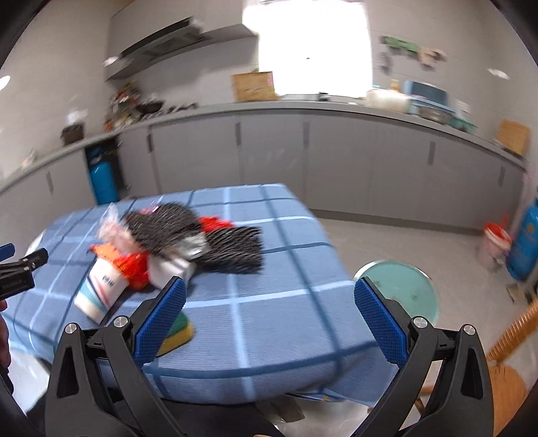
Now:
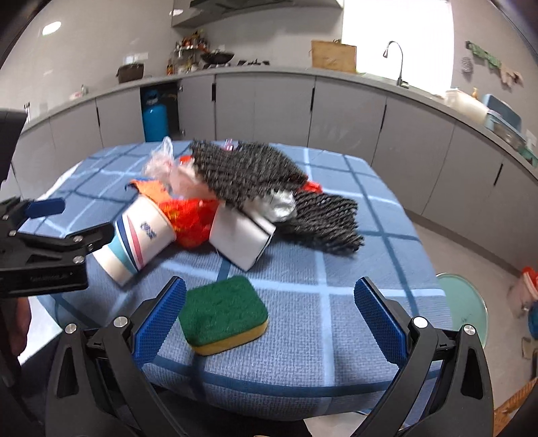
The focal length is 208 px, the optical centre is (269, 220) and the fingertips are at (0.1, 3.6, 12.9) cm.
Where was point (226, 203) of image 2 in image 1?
[152, 253]
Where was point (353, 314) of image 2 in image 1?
[259, 314]
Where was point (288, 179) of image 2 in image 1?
[191, 227]
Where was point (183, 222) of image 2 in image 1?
[130, 271]
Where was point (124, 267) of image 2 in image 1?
[99, 309]
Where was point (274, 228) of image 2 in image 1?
[187, 263]
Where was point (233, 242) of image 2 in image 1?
[163, 279]
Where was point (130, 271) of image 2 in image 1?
[103, 312]
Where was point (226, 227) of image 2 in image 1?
[156, 270]
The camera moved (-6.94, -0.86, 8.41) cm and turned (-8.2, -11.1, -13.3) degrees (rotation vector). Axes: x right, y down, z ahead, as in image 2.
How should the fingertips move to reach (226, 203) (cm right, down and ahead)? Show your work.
In image 1: (152, 253)
Lens distortion: too large to triangulate
Depth by eye ≈ 18.4 cm
Right of the camera = (x − centre x) × depth ÷ focal length = (226 − 269) × 18.4 ÷ 208 = -3.8 cm
Down from the camera = (y − centre y) × depth ÷ focal length = (203 − 220) × 18.4 ÷ 208 = -1.5 cm
Offset = (right, down, depth) − fingertips = (-3.8, -1.5, 18.4) − (0.1, 3.6, 12.9) = (-3.9, -5.1, 5.5) cm
Between the fingers? no
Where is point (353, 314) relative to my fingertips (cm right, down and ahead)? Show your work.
In image 1: (259, 314)
Lens distortion: too large to triangulate
Depth by eye ≈ 17.6 cm
Right of the camera ≈ 8.2 cm
Down from the camera ≈ 9.1 cm
Offset = (right, down, depth) − fingertips = (8.2, 9.1, 17.6) − (0.1, 3.6, 12.9) = (8.1, 5.5, 4.7) cm
Between the fingers? no
